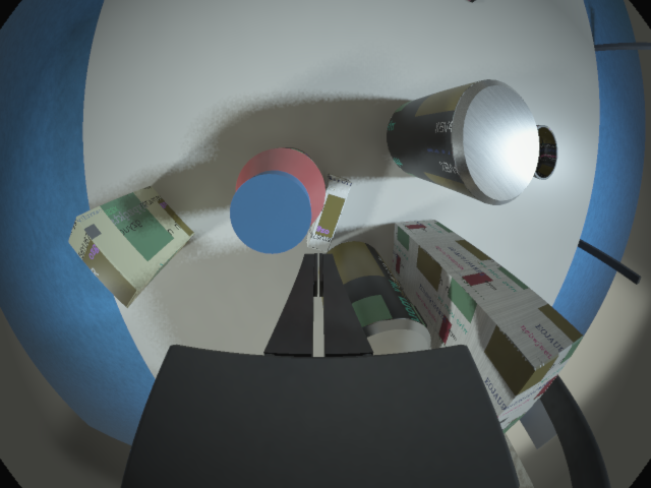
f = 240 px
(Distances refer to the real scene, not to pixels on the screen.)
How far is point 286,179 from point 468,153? around 9.0 cm
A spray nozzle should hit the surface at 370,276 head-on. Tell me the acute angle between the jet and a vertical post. around 90 deg
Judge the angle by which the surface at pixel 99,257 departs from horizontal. around 1 deg
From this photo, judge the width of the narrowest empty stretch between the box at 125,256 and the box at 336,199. around 11.1 cm
